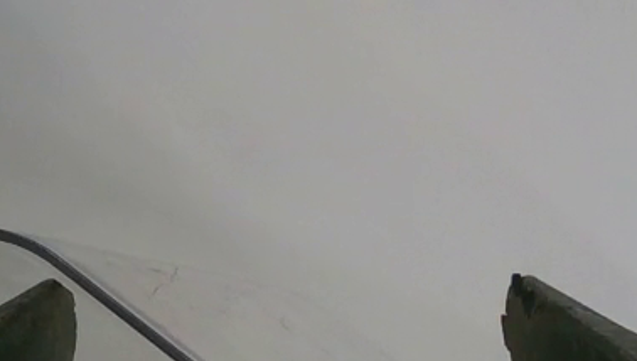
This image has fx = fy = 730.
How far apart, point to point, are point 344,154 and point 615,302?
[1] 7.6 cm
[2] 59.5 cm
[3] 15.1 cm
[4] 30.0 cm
4

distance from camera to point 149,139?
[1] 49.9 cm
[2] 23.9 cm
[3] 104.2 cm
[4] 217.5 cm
1

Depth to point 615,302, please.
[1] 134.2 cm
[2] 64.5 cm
2

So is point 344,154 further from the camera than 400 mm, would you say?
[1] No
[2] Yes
2

